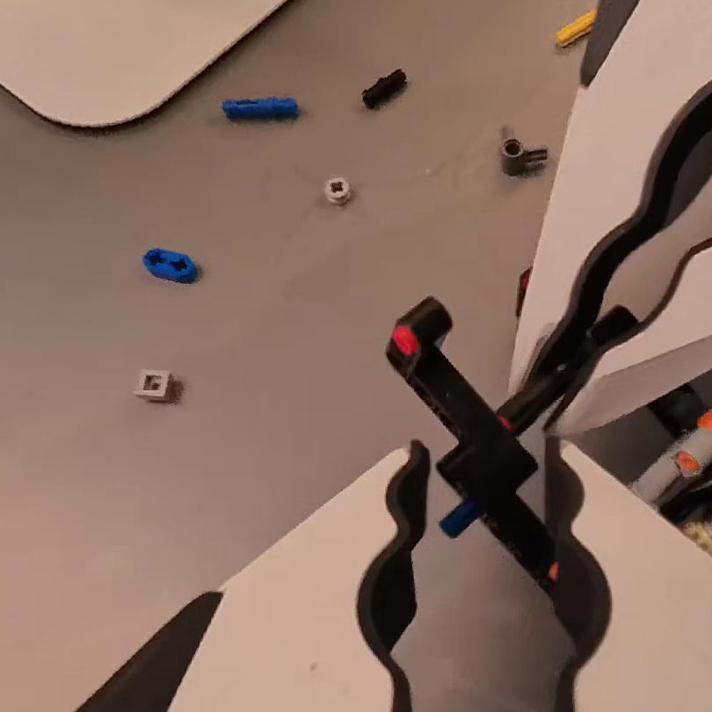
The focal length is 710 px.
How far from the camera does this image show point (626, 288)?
0.219 metres

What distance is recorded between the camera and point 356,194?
0.822ft

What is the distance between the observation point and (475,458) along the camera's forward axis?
0.141 m

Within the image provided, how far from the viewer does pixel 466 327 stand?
0.724 feet

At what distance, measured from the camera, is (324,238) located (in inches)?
9.59

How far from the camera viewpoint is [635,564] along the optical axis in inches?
3.48

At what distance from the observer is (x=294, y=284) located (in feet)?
0.777

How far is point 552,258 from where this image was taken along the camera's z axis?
14.9 cm

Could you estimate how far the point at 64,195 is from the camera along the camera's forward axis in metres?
0.265
